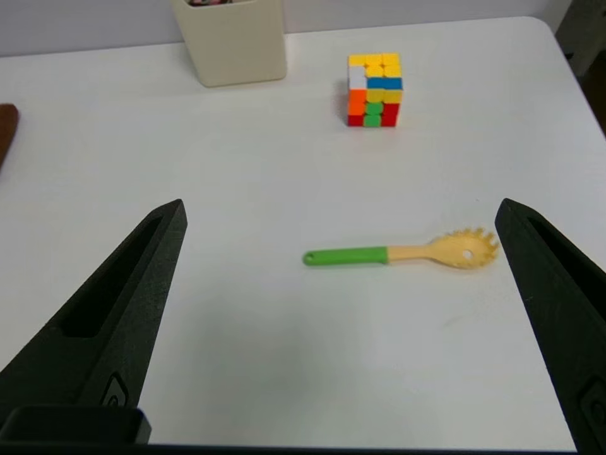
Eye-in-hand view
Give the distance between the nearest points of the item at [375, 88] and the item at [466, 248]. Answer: 14.4cm
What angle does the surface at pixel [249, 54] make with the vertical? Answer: 0 deg
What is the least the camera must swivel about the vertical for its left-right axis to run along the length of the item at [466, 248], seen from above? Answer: 0 deg
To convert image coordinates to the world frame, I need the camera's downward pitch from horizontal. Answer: 61 deg
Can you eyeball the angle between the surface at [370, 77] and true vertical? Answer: 89 deg
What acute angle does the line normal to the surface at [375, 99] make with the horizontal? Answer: 1 deg
